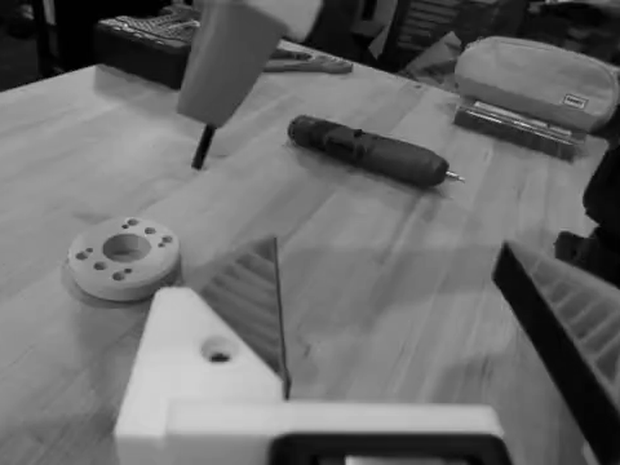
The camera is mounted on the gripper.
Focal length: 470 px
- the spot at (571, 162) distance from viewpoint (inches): 29.2
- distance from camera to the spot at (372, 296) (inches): 16.5
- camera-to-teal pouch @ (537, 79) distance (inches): 29.6
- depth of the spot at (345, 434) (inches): 3.9
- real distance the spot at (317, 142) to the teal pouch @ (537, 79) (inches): 15.5
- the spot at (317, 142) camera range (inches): 23.7
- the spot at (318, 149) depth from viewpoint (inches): 24.0
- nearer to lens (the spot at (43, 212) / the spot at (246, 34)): spot at (246, 34)
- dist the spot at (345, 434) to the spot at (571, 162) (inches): 30.2
